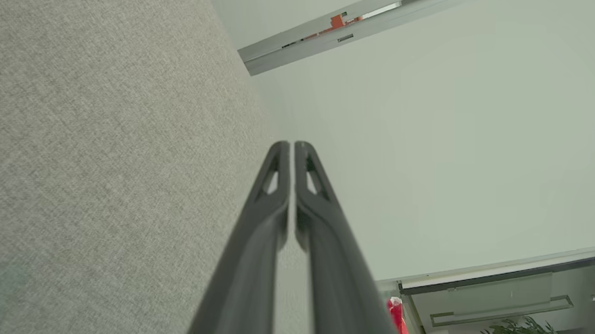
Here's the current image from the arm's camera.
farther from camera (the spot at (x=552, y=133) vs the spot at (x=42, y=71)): the spot at (x=552, y=133)
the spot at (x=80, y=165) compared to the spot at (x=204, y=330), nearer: the spot at (x=204, y=330)
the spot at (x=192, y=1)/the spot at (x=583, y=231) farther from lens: the spot at (x=583, y=231)
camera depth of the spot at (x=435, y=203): 101 cm
